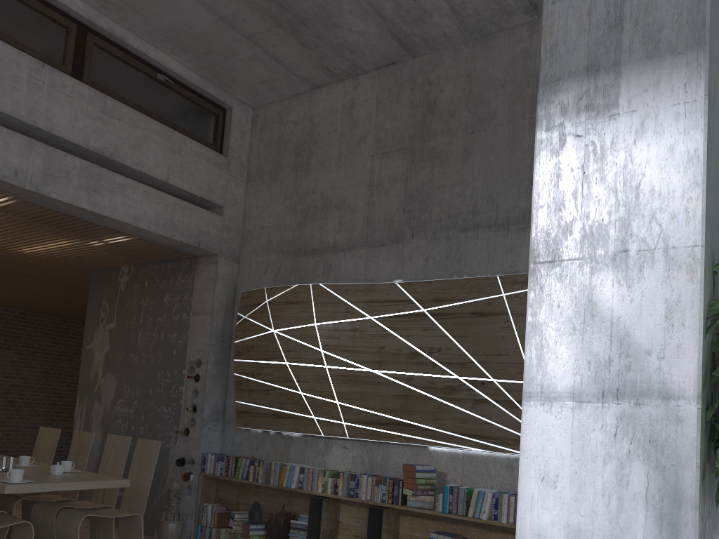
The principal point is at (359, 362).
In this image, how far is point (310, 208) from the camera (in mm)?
6685

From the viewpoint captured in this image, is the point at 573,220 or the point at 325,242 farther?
the point at 325,242

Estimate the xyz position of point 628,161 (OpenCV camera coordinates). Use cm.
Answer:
(66, -49, 151)

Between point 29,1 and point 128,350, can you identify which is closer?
point 29,1

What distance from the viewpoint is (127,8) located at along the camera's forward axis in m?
5.67

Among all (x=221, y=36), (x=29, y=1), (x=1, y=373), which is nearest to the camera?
(x=29, y=1)

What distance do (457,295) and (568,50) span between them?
12.8ft

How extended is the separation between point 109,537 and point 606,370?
5.53 meters

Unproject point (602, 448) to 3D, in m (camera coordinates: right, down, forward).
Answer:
(0.58, 0.21, 1.46)

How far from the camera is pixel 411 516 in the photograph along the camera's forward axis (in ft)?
18.2

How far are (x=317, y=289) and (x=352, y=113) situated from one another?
1957 mm

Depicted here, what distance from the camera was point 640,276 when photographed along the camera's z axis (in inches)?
57.5

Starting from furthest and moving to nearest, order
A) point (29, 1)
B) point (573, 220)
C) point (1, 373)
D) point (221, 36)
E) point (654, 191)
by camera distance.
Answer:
point (1, 373)
point (221, 36)
point (29, 1)
point (573, 220)
point (654, 191)

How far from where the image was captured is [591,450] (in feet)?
4.85

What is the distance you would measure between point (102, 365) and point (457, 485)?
202 inches

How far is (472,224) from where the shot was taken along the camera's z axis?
554 centimetres

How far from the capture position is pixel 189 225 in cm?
664

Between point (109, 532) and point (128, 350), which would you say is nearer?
point (109, 532)

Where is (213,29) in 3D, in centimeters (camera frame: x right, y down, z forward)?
(-140, -319, 590)

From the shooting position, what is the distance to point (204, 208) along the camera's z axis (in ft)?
23.4

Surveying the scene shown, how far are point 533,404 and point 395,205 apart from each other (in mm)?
4773

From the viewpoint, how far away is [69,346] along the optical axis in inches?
542

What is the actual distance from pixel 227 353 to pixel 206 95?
2.90 metres
